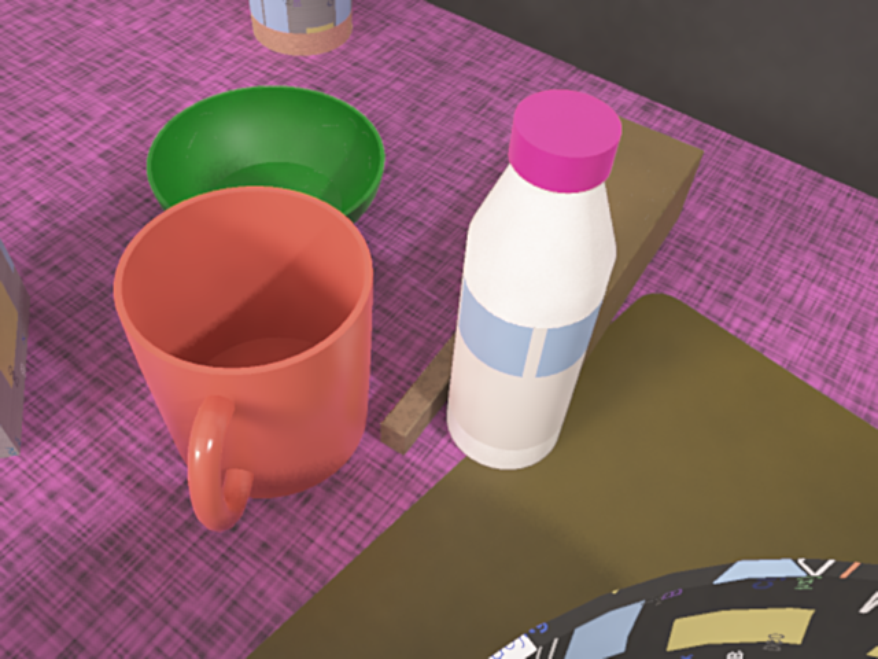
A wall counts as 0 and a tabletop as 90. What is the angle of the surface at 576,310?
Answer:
0°
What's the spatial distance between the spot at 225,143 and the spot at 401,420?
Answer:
19.1 centimeters
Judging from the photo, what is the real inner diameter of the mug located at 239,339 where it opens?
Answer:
8.0 centimeters
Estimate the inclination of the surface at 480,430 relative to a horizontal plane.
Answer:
90°
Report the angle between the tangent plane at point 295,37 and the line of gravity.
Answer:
1°
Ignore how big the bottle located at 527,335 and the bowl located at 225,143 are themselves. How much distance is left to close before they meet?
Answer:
8.4 centimeters
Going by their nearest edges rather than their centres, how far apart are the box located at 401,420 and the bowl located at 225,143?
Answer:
7.1 centimeters
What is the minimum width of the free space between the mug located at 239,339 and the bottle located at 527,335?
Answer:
3.1 centimeters
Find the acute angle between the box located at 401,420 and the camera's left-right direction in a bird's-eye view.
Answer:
58°
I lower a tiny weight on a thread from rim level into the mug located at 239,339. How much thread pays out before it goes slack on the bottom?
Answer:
8.3 centimeters
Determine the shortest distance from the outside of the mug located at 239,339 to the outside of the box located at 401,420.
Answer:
0.8 centimeters
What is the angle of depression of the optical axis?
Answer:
51°
